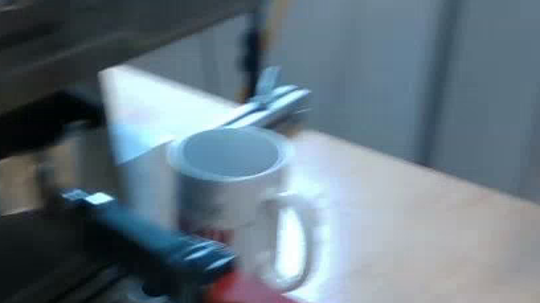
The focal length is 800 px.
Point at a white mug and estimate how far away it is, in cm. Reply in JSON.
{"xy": [232, 197], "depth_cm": 52.8}
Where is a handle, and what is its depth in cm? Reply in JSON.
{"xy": [279, 201], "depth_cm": 53.7}
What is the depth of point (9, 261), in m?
0.467
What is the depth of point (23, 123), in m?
0.361
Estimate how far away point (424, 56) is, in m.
1.295
